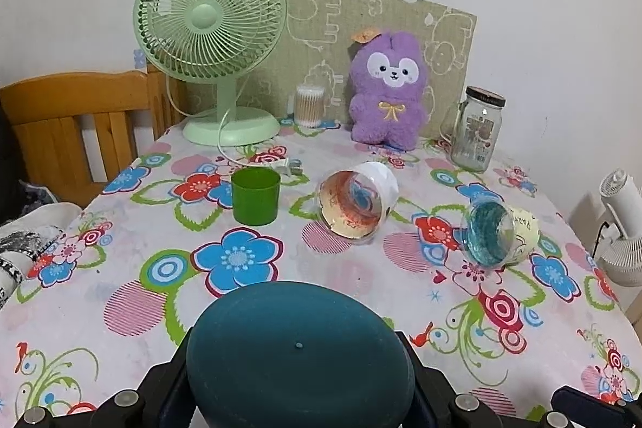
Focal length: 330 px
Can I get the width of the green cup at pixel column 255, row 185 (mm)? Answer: ~47 mm
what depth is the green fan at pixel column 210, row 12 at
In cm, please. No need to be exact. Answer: ~34 cm
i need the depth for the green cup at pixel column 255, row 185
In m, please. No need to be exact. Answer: ~0.36 m
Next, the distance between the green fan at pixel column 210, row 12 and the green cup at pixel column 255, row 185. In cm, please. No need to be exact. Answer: ~24 cm
